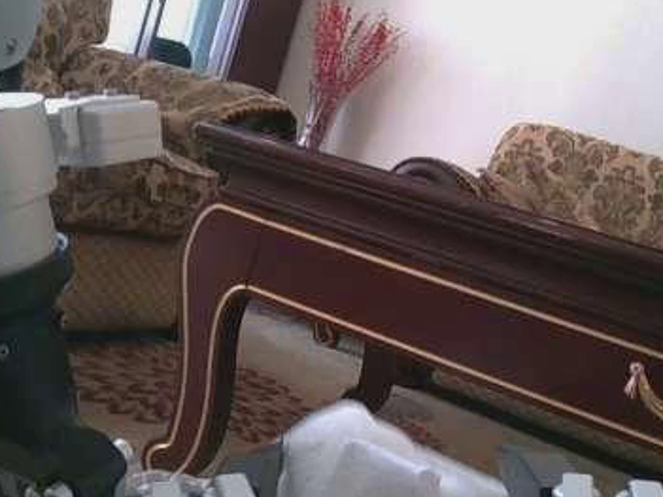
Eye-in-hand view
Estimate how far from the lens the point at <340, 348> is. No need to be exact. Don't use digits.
Two hundred forty centimetres
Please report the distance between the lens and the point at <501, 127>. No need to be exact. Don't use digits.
Three hundred three centimetres
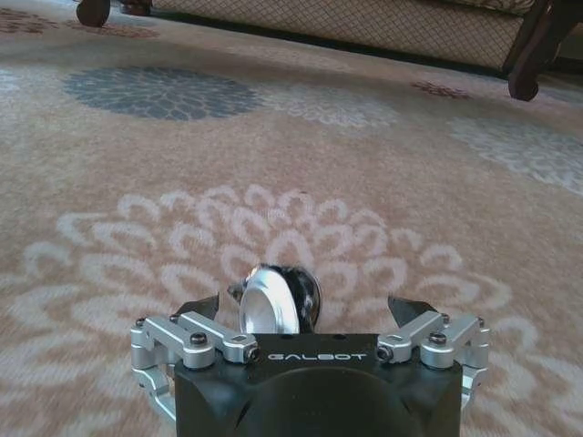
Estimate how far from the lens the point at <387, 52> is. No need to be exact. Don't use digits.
One hundred sixty-five centimetres
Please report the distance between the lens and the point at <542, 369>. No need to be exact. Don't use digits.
Twenty-six centimetres
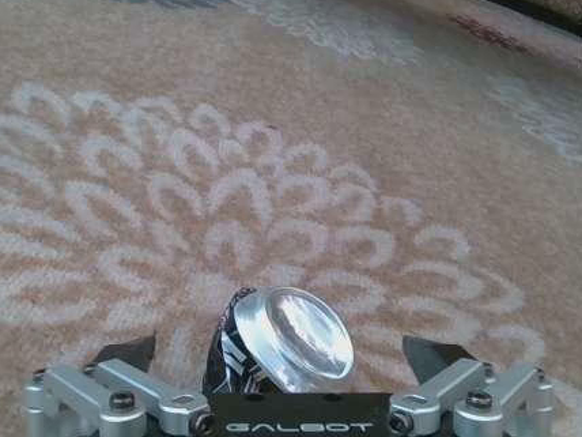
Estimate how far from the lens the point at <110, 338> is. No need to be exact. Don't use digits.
Twenty-three centimetres
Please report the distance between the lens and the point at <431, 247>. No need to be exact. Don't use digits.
Thirty-nine centimetres
